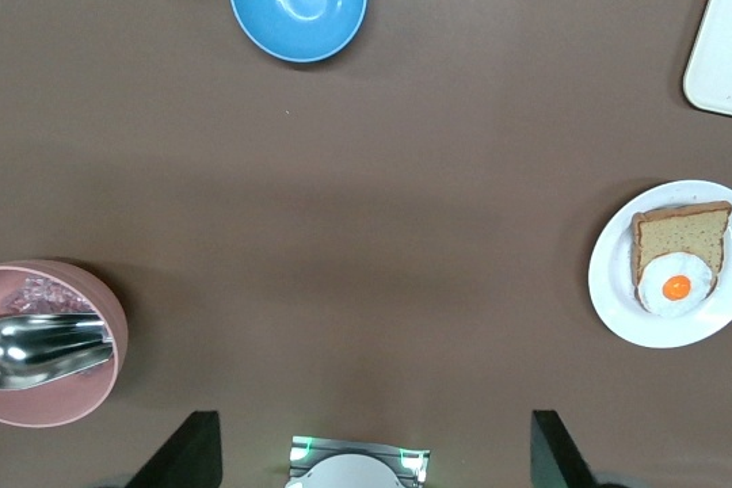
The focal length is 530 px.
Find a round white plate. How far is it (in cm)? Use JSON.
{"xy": [621, 312], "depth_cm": 67.9}
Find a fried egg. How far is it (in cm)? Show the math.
Location: (675, 278)
Opposite edges: (647, 310), (699, 258)
Apparent size = sqrt((699 - 647)^2 + (310 - 258)^2) = 74 px
True size ≈ 8.9 cm
Distance = focal length * true size / apparent size = 530 * 8.9 / 74 = 63.7 cm
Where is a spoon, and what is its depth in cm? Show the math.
Location: (22, 351)
Opposite edges: (41, 315), (43, 383)
Apparent size = sqrt((43 - 41)^2 + (383 - 315)^2) = 68 px
True size ≈ 8.0 cm
Distance = focal length * true size / apparent size = 530 * 8.0 / 68 = 62.4 cm
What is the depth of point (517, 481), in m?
0.770
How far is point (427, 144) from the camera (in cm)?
62.0
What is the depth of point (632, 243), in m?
0.655
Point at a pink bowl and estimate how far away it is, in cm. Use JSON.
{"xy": [61, 400], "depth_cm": 61.6}
